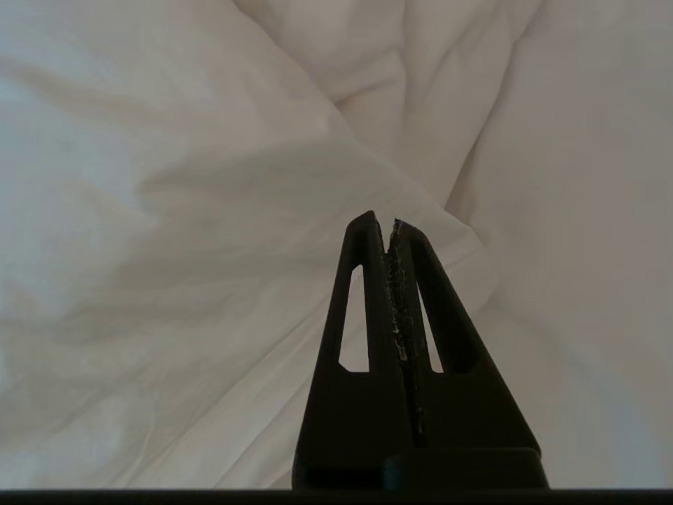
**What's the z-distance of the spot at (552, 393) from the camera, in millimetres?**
It's about 226 mm away.

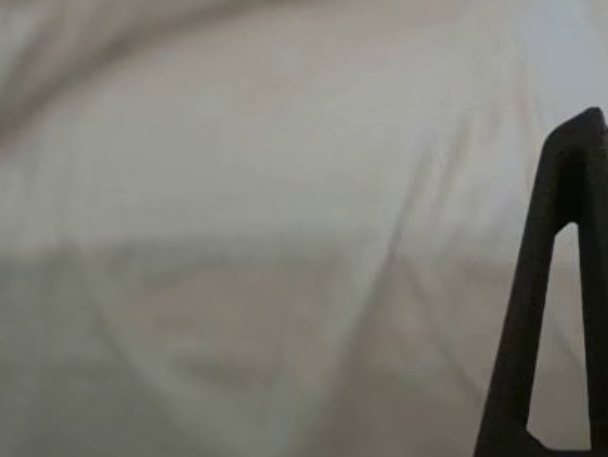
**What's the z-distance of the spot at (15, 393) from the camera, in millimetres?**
It's about 520 mm away.

